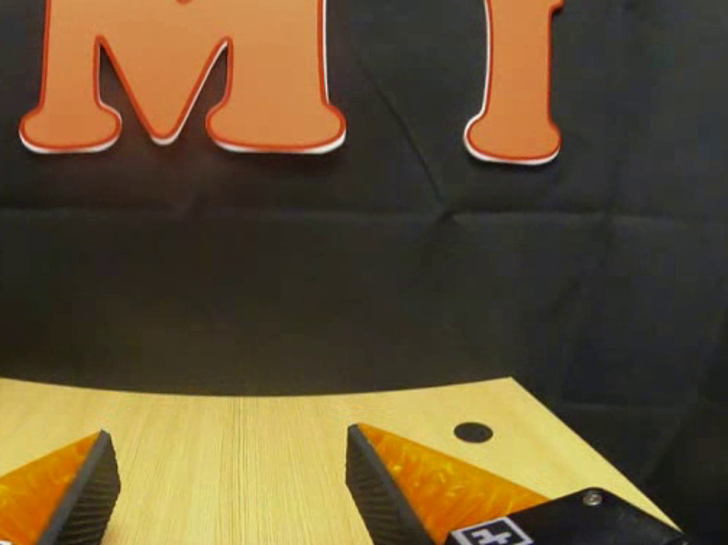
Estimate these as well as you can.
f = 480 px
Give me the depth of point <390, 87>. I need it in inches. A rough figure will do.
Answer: 19 inches.
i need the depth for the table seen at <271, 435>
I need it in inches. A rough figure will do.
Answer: 21 inches.
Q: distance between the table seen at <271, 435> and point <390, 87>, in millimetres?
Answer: 481 millimetres.
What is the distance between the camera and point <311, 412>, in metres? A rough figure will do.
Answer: 0.59 metres.
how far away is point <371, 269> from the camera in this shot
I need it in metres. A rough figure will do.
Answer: 0.56 metres.
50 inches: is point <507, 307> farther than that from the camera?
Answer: No.
